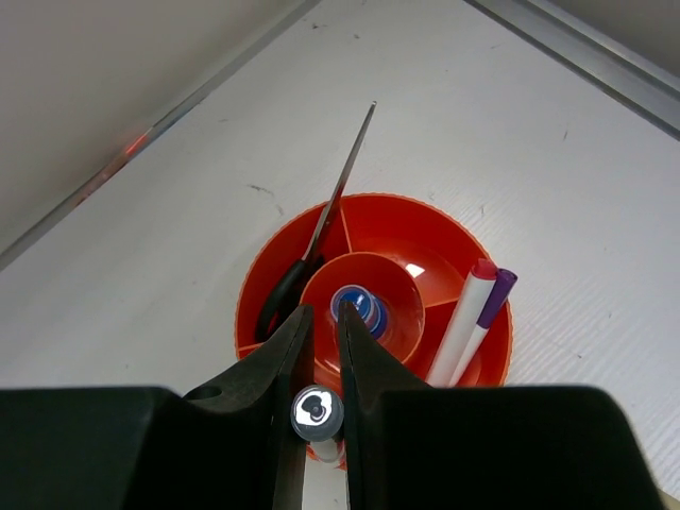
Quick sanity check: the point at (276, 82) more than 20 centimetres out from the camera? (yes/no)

yes

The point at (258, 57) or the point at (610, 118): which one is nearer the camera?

The point at (610, 118) is closer to the camera.

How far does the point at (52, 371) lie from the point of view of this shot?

I'd estimate 35.5 centimetres.

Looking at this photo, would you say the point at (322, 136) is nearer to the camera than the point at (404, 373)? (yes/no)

no

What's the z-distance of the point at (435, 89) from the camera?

Depth: 37.0 centimetres.

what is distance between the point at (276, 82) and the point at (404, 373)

They're about 37.9 centimetres apart.

